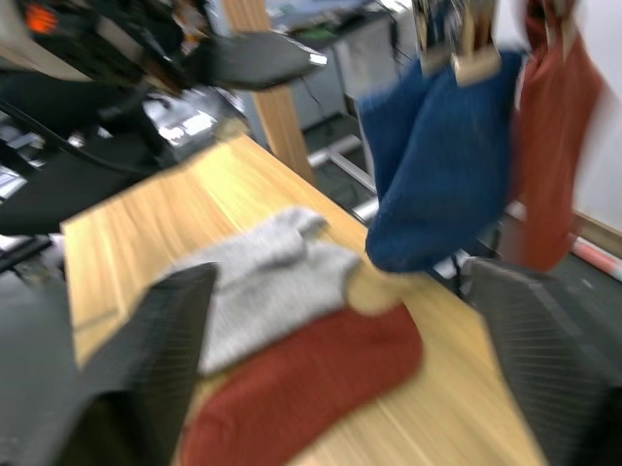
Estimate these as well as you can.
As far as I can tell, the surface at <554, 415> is 0.068 metres from the camera.
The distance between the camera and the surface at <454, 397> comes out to 0.247 metres.
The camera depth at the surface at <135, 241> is 0.460 metres.
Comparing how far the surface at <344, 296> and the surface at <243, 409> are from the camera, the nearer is the surface at <243, 409>.
